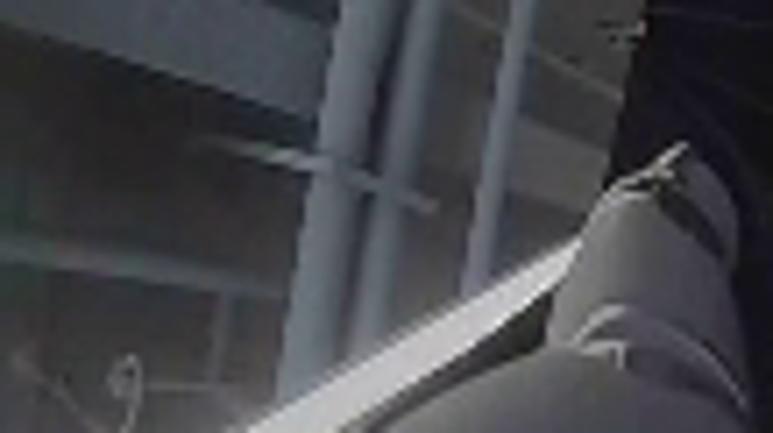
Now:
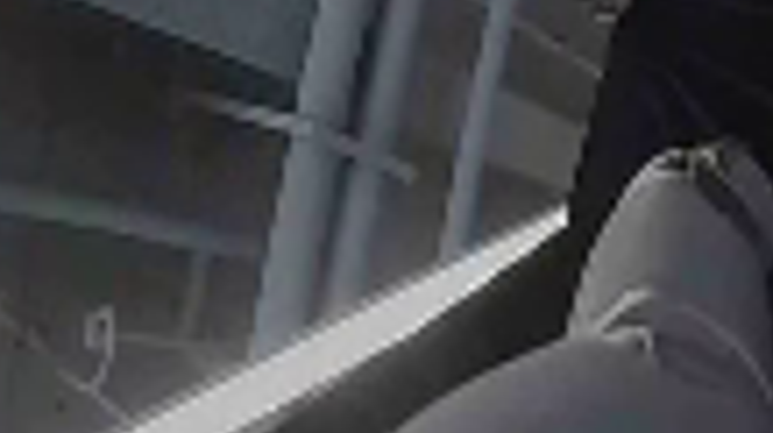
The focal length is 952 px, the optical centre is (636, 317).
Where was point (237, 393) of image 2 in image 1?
out of view
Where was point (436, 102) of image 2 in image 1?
[455, 134]
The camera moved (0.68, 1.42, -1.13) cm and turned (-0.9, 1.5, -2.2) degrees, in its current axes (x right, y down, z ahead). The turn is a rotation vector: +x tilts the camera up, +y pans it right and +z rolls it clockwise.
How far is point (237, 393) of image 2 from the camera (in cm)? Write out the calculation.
Match in image 1: out of view, so can't triangulate
Estimated depth ≈ 168.6 cm
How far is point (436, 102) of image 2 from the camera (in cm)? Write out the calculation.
Match in image 1: (455, 134)
Lens distortion: too large to triangulate
Estimated depth ≈ 285.4 cm
